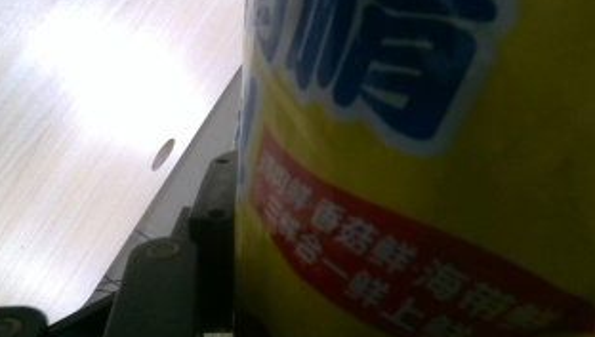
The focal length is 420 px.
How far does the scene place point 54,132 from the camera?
299mm

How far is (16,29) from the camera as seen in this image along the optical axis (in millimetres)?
207

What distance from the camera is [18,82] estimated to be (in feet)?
0.765

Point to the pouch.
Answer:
[458, 117]

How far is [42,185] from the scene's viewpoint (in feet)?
1.081

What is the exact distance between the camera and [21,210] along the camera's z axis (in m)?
0.325

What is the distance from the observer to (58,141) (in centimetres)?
31.3

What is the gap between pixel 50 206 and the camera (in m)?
0.367

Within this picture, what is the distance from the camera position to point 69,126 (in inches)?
12.40
